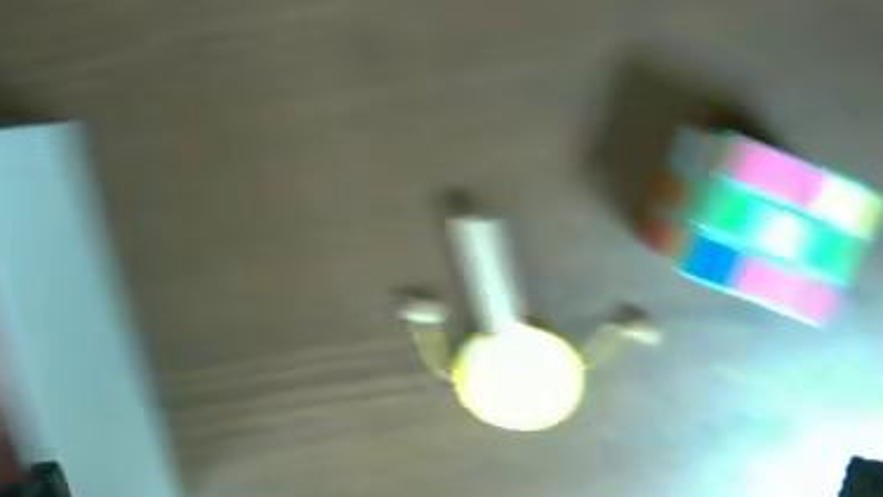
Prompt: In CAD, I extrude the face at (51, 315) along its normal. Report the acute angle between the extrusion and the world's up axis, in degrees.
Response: Roughly 83°

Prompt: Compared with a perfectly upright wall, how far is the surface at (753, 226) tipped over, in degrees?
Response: Roughly 88°

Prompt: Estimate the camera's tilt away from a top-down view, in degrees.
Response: Roughly 12°

